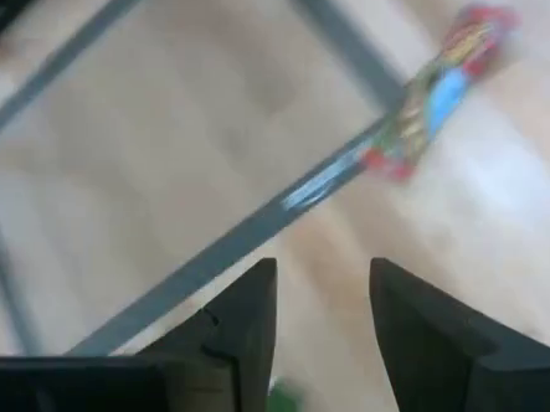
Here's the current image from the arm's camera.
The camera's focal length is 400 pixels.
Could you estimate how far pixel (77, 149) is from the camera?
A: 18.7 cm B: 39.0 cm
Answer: B
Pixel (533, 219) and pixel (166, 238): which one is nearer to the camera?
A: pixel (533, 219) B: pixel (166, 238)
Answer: A
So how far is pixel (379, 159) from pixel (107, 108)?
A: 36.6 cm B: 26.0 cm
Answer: B
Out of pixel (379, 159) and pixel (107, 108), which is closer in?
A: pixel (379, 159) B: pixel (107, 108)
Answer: A
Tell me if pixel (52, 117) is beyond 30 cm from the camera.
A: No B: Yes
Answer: B
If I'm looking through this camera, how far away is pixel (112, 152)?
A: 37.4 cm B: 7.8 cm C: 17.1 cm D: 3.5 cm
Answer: A
